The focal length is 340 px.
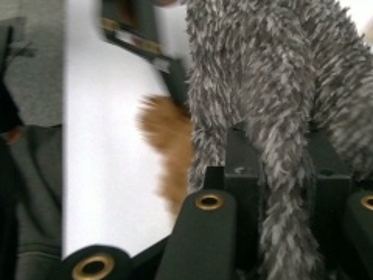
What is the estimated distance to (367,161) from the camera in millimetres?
82

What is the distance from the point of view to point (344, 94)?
0.09 m

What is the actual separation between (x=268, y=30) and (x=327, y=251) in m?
0.06

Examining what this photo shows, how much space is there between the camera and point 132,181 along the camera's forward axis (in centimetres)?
25.5

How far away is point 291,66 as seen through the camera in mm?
86

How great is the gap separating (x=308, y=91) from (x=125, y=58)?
0.25 metres

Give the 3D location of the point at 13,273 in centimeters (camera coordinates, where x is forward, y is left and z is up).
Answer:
(32.0, 14.5, -11.3)

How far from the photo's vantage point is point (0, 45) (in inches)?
52.92

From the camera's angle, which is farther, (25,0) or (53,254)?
(25,0)

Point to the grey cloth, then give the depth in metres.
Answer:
[275,77], 0.086 metres

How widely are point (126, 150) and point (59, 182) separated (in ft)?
0.52

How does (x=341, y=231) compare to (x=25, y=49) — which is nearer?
(x=341, y=231)

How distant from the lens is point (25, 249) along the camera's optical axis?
33.0 centimetres

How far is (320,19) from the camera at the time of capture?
0.10m

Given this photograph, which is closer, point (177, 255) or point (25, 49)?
point (177, 255)

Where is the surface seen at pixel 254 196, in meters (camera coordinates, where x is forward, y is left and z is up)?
(0.072, -0.015, -0.012)

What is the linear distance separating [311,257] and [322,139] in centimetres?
3.0

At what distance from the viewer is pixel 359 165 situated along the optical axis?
0.273ft
